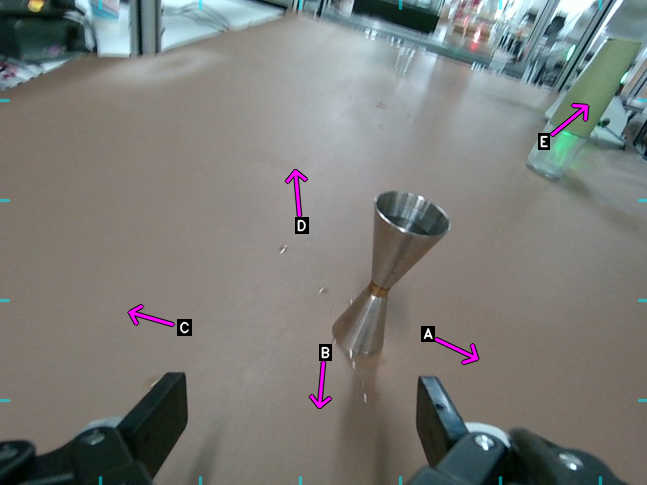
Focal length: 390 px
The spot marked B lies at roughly 25 cm from the camera.
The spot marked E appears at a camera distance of 65 cm.
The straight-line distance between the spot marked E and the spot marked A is 56 cm.
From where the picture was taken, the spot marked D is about 50 cm away.
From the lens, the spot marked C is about 27 cm away.
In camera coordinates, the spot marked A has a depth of 32 cm.
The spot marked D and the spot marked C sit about 29 cm from each other.
